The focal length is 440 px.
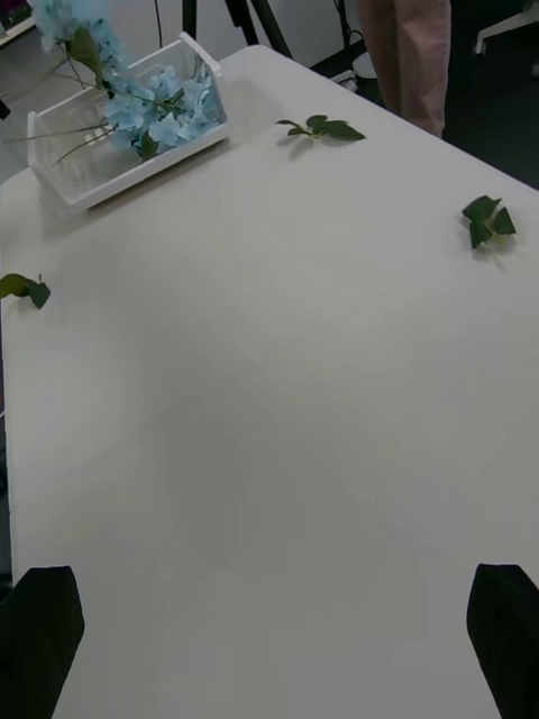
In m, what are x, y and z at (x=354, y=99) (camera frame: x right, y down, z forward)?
(0.161, -0.466, 0.780)

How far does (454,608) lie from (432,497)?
0.083 metres

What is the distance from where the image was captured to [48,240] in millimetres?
821

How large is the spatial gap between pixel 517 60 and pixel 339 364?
7.847ft

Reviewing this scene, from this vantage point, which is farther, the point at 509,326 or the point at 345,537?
the point at 509,326

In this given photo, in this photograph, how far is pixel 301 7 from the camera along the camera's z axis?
2.338 m

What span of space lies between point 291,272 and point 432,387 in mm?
241

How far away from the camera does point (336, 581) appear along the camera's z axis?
0.356 m

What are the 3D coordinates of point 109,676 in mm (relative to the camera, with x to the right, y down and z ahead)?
(-130, 266, 367)

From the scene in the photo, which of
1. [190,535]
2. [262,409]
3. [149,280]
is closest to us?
[190,535]

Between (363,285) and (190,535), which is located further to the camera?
(363,285)

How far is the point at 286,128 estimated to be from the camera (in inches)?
31.15

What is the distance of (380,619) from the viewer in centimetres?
33.2

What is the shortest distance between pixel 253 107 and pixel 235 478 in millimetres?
767

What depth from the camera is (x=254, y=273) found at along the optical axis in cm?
59.7

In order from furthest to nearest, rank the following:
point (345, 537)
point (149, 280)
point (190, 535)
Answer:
point (149, 280) > point (190, 535) > point (345, 537)

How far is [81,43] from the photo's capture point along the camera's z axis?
0.711 meters

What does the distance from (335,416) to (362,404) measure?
0.029m

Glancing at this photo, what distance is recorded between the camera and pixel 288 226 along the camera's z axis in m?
0.632

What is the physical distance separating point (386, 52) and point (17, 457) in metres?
1.863

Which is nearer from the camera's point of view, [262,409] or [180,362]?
[262,409]

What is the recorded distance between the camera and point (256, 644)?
348mm

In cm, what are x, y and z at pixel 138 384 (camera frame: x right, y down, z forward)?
(-15.4, 2.9, 54.4)
